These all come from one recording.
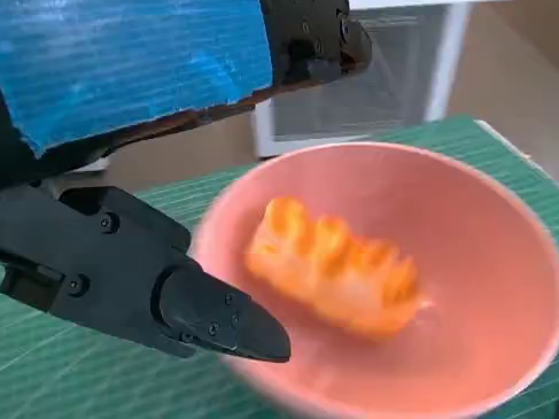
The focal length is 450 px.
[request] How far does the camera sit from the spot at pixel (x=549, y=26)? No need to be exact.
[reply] 2.5 m.
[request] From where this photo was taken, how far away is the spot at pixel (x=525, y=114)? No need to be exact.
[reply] 1.9 m.
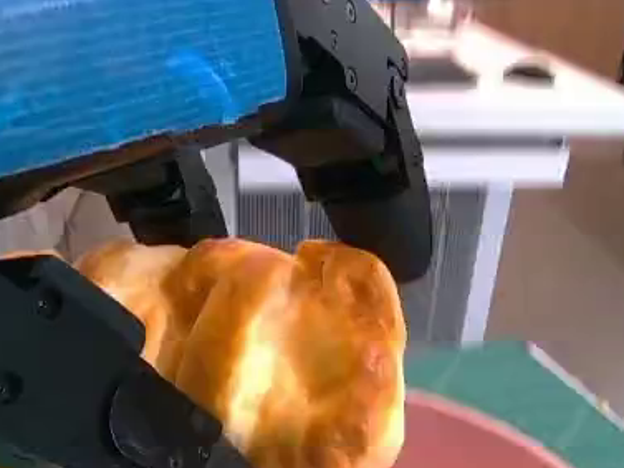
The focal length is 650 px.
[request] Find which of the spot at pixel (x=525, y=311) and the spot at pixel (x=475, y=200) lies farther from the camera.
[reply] The spot at pixel (x=525, y=311).
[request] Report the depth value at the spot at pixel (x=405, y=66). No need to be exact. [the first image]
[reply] 1.5 m.
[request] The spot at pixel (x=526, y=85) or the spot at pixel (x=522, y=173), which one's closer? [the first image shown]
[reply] The spot at pixel (x=522, y=173).
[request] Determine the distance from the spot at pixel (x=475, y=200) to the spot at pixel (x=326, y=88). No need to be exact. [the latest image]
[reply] 1.4 m.
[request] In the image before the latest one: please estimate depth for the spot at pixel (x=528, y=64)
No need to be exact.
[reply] 2.2 m.
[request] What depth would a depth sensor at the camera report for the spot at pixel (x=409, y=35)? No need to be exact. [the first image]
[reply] 1.4 m.
